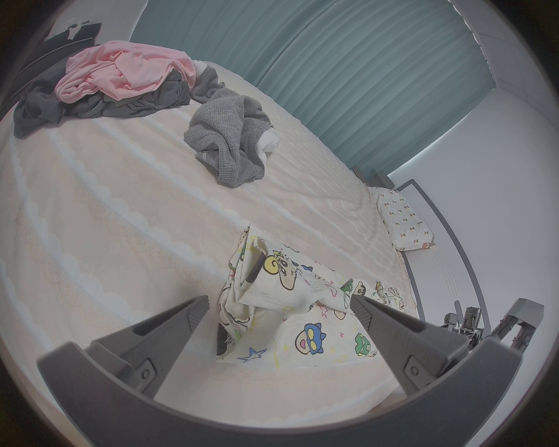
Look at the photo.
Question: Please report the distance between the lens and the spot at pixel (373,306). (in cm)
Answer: 6.7 centimetres

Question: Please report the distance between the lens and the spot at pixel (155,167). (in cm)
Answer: 15.9 centimetres

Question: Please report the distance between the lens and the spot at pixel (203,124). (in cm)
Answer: 19.7 centimetres

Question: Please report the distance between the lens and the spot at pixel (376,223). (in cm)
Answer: 76.9 centimetres

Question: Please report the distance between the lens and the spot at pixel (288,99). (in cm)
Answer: 110.8 centimetres

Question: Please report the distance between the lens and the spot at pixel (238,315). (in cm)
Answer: 12.8 centimetres

